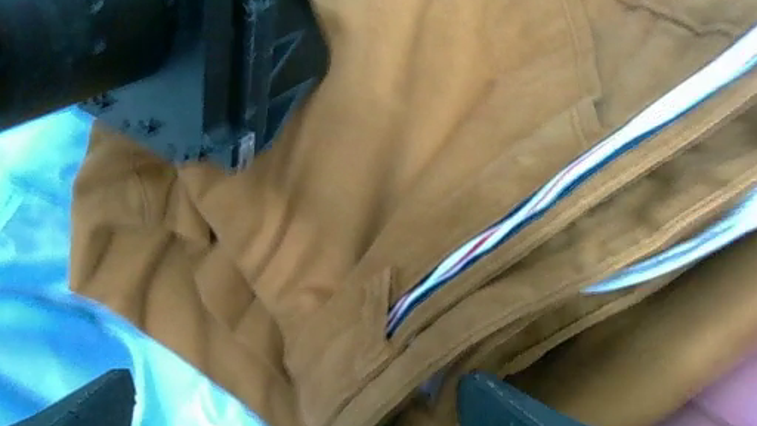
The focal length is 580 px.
Prompt: Project the fingertip-to-brown garment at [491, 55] vector onto the approach axis: how long is it? A rough figure will do.
Response: 14cm.

Prompt: Relative to the hand, does the brown garment fall on the left or right?
Response: Right.

